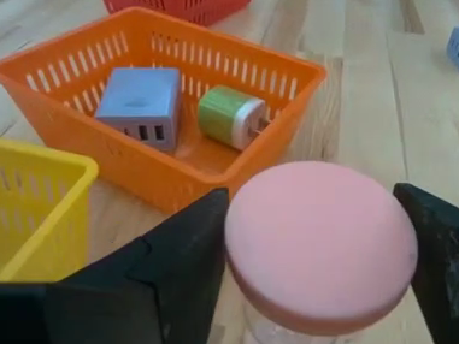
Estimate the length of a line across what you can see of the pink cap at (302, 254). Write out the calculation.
Actual size ≈ 4.1 cm
Endpoints: (228, 254), (417, 254)
Apparent size = 417 − 228 = 189 px
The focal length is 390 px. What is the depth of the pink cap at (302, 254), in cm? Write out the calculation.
Distance = focal length × actual size / apparent size = 390 × 4.1 / 189 = 8.5 cm
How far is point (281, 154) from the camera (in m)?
0.244
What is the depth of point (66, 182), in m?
0.160
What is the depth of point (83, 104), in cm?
25.6
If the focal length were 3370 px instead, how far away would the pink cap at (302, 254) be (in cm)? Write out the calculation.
Distance = focal length × actual size / apparent size = 3370 × 4.1 / 189 = 73.1 cm
